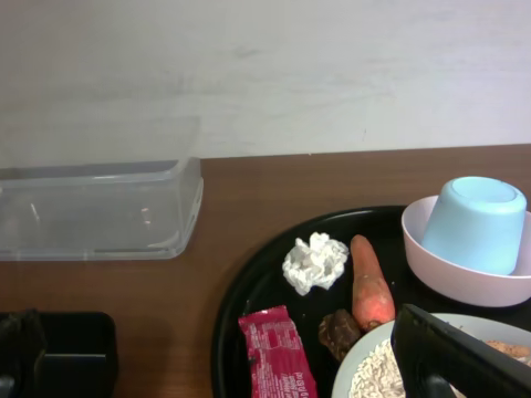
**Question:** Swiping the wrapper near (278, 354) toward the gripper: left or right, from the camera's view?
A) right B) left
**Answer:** B

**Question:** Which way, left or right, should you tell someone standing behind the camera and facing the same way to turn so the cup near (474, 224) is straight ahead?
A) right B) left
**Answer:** A

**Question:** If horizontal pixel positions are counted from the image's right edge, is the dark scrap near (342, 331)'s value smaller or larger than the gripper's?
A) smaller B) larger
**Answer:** A

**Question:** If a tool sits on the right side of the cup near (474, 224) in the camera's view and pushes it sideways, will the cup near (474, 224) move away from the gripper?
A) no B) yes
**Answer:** A

